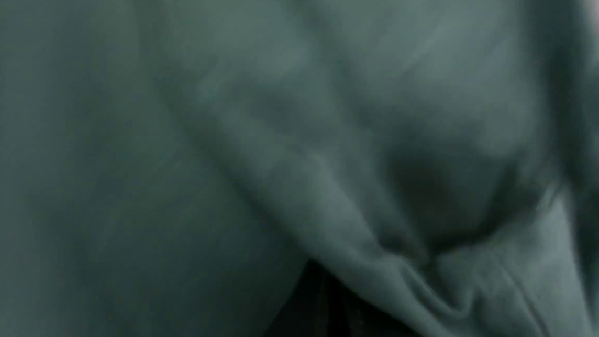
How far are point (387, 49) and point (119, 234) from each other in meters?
0.088

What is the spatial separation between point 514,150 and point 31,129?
0.132 m

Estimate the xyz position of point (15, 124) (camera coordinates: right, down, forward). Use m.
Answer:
(-0.078, -0.012, 0.135)

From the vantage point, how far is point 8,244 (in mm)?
129

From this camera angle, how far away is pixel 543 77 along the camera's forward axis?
0.129 meters

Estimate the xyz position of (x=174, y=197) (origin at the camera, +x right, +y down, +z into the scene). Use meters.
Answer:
(-0.034, 0.008, 0.131)

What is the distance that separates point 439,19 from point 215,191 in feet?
0.251

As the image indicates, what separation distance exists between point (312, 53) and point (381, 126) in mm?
27

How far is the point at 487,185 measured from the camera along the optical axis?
4.97 inches

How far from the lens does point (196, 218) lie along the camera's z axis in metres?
0.130

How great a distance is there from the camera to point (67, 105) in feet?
0.450

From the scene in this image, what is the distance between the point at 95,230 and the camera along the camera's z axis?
5.21 inches

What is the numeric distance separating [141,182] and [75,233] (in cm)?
2.2

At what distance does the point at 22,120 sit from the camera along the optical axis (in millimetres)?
136

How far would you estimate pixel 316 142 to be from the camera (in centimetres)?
12.6

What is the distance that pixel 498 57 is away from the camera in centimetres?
13.0

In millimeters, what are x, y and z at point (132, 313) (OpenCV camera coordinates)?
(-44, 39, 129)

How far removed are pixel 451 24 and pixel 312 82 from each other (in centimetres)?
4.1
